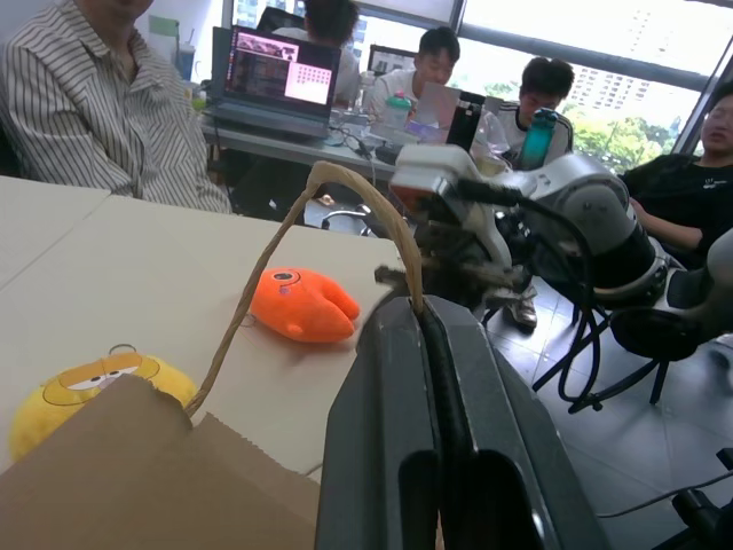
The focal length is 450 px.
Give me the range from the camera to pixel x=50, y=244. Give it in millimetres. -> About 534mm
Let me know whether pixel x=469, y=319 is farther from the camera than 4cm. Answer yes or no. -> Yes
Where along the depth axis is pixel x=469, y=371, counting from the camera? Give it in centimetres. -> About 6.6cm
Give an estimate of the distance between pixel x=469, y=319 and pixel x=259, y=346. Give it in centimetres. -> About 38.5cm
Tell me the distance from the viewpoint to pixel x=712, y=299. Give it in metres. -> About 0.332m
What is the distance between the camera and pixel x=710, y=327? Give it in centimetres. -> About 34.4cm
